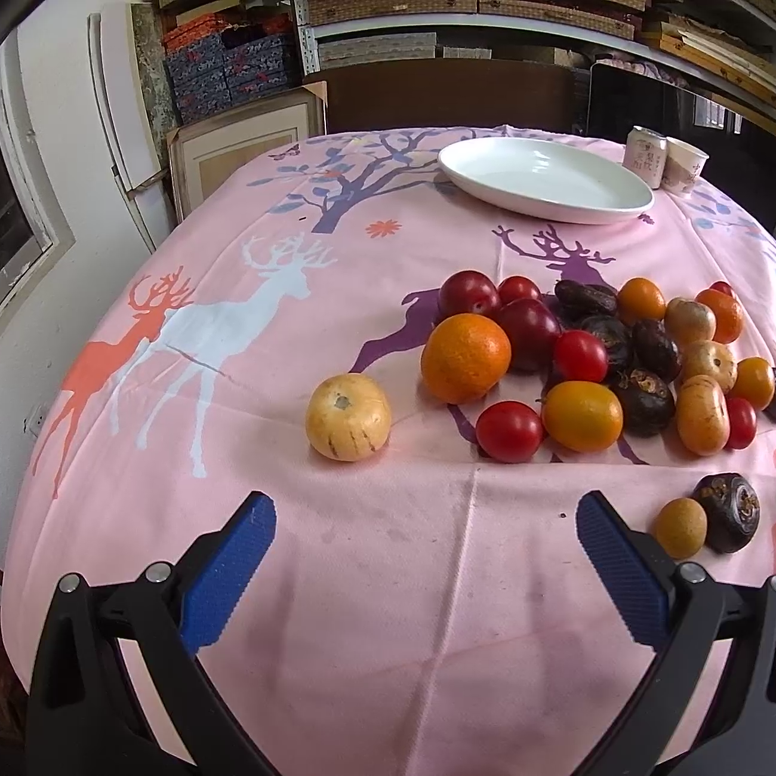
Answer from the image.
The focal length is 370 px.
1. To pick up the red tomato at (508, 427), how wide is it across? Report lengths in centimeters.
roughly 3.0 centimeters
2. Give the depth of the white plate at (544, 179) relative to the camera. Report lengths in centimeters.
roughly 38.7 centimeters
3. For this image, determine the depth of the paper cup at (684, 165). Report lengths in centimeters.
roughly 35.7 centimeters
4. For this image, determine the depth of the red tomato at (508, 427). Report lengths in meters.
roughly 0.161 meters
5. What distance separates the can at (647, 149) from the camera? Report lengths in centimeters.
roughly 36.2 centimeters
